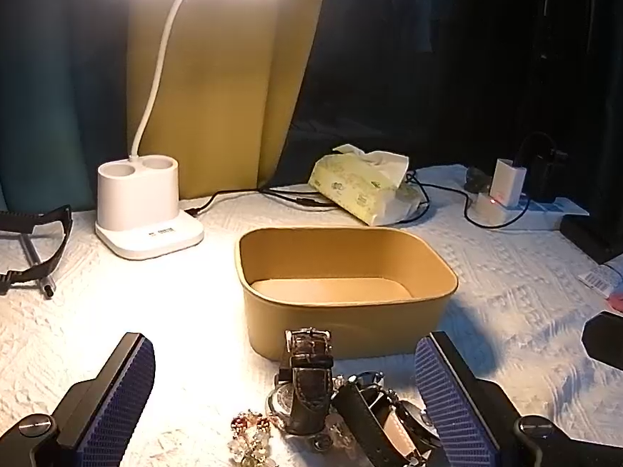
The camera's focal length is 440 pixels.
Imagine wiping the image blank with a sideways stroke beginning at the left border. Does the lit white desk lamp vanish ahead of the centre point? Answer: yes
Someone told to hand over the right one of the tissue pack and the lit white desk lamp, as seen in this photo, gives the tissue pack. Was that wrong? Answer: no
